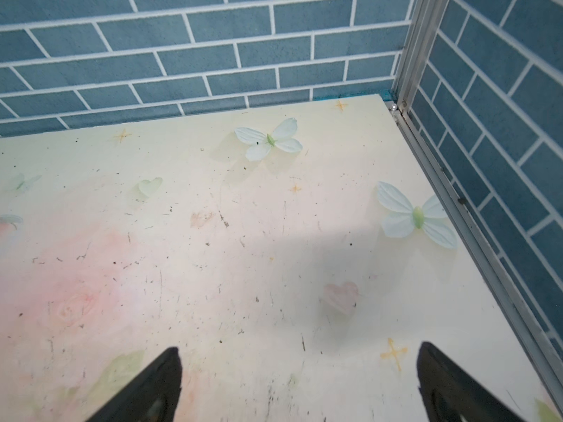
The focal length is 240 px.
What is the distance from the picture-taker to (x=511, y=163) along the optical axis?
264 millimetres

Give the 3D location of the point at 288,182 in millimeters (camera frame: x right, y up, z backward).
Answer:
(12, 36, -338)

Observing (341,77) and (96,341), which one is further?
(341,77)

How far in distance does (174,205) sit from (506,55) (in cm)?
43.6

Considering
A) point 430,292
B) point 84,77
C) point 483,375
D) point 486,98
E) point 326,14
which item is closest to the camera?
point 483,375

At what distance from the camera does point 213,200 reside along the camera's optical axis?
1.085 feet

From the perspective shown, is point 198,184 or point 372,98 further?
point 372,98

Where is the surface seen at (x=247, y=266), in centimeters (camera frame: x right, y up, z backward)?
(-3.8, -6.0, -27.2)

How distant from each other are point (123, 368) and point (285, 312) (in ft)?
0.52

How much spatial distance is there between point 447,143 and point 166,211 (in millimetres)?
429

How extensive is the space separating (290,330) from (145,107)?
453 mm

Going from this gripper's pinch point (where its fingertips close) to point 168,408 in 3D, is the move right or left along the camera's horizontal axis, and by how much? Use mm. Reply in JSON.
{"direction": "left", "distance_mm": 44}

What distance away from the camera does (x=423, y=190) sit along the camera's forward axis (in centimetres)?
30.8

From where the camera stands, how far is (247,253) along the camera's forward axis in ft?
0.92

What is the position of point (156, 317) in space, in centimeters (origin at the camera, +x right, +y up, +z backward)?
(-12.8, -10.3, -24.9)

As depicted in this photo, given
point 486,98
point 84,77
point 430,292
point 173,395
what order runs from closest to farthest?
point 173,395
point 430,292
point 486,98
point 84,77

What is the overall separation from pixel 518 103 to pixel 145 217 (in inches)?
18.18

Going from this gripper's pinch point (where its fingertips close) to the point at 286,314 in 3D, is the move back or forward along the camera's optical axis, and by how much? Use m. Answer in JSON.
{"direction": "forward", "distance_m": 0.145}

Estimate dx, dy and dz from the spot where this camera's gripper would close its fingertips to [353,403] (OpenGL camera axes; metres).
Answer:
(0.056, -0.098, -0.100)

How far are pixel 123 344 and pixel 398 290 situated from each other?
0.922ft

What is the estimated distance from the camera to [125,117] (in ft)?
1.56

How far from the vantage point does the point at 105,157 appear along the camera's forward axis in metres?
0.40

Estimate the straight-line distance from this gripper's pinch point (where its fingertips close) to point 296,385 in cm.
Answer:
14.3

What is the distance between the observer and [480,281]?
23.7 centimetres

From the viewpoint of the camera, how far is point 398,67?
1.420 ft

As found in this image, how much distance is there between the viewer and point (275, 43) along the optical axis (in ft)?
1.28

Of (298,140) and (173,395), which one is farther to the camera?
(298,140)
